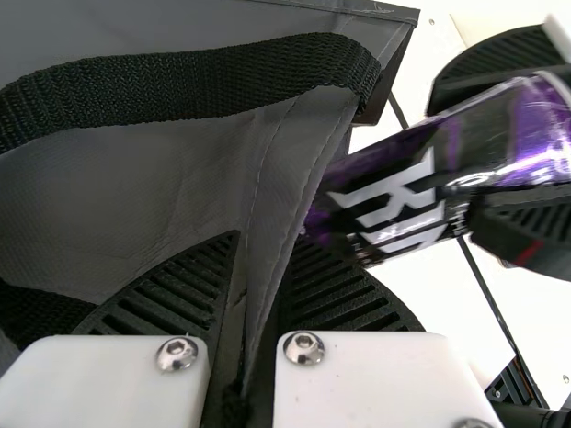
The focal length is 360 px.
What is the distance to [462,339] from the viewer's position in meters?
0.485

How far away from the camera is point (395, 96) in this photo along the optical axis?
570 millimetres

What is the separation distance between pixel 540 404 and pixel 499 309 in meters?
0.143

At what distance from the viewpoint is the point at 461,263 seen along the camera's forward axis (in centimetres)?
52.9

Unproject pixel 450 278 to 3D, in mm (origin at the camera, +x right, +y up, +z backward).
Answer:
(234, -92, -508)

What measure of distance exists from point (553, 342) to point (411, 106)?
1.486ft

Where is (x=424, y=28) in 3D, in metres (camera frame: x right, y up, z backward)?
(0.265, 0.353, -0.674)

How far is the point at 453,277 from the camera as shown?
1.679 ft

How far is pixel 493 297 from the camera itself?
54.5 cm

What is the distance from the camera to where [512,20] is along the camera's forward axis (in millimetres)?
654

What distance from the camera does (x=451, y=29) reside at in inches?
28.42

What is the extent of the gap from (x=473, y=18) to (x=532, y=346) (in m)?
0.617

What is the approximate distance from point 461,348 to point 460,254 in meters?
0.134

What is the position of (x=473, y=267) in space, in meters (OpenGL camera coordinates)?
(0.286, -0.082, -0.541)

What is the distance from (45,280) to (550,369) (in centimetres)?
69.0

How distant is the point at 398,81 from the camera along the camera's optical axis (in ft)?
1.924

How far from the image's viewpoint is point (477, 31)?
70.8 centimetres
